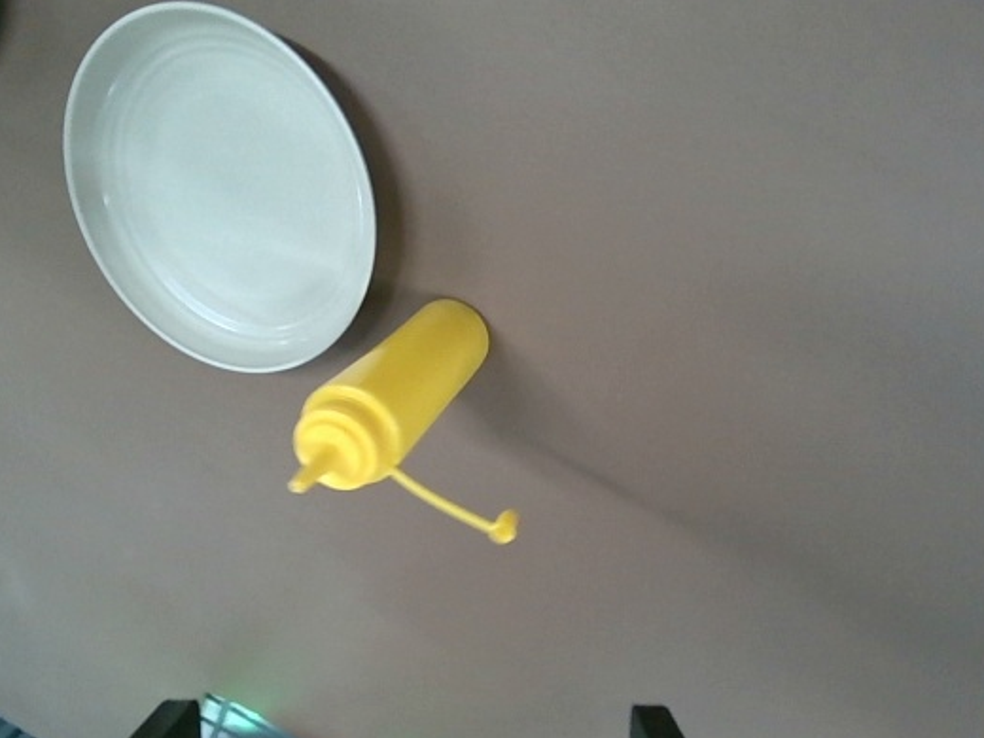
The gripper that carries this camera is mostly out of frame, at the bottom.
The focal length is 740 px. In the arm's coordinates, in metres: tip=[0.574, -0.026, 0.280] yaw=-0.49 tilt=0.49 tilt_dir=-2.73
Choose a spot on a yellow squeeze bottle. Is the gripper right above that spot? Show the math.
Yellow squeeze bottle: pixel (362, 422)
Spot straight below the gripper: (602, 333)
Offset right in the picture: about -0.075 m
Offset up in the picture: about 0.003 m
Picture right, in the arm's axes = (cos(yaw), sin(yaw)) = (cos(-0.49), sin(-0.49)) = (0.882, -0.471)
Picture up, in the arm's axes = (-sin(yaw), cos(yaw)) = (0.471, 0.882)
Move = offset right * picture right + offset up * picture up = -0.075 * (0.882, -0.471) + 0.003 * (0.471, 0.882) = (-0.065, 0.038) m
New position = tip + move = (0.574, -0.026) + (-0.065, 0.038) = (0.509, 0.012) m
Distance to move = sqrt((-0.065)^2 + 0.038^2) = 0.075 m
Lined up (within 0.02 m)? 0.075 >= 0.02, so no
